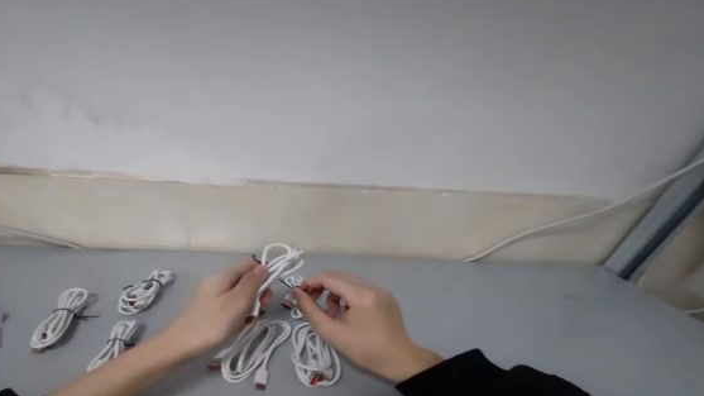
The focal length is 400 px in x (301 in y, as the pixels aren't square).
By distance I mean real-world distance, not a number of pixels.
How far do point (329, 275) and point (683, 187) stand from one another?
538 millimetres

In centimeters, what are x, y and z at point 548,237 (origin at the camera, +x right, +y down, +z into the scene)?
(28.3, 8.3, 64.7)

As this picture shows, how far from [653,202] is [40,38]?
0.787 meters

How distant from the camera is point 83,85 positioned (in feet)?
1.476

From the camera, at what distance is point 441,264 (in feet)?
2.078

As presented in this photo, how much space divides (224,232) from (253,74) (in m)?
0.241

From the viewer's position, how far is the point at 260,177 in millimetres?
520

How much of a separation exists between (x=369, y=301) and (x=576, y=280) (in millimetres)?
470

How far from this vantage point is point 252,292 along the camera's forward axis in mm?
281

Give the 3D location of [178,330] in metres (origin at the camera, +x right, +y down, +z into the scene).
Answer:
(-0.111, 0.109, 0.227)

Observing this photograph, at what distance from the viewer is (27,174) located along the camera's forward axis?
0.459 m

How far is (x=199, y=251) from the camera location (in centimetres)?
53.7

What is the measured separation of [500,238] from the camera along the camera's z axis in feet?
2.069

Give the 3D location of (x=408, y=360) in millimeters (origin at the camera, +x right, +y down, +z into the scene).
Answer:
(44, 155, 274)

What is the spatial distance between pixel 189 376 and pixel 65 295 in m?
0.185

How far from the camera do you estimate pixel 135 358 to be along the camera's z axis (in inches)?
8.12

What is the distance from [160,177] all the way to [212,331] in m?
0.331

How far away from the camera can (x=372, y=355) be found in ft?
0.905
